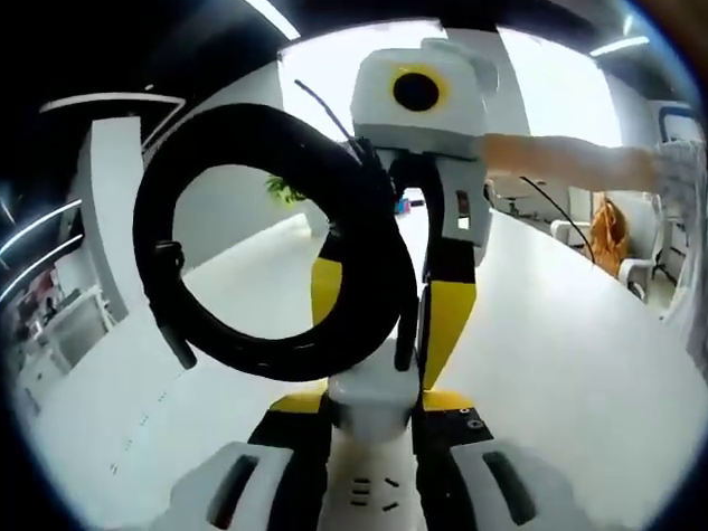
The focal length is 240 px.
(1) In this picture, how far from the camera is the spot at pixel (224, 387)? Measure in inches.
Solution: 7.1 inches
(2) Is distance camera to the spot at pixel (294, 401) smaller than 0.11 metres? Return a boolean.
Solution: true
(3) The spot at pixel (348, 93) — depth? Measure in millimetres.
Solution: 1786 millimetres
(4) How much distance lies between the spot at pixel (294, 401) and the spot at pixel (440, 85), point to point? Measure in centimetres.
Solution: 15.8 centimetres
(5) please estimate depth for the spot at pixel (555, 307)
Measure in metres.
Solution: 0.193 metres
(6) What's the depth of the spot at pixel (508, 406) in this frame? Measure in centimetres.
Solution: 11.8 centimetres
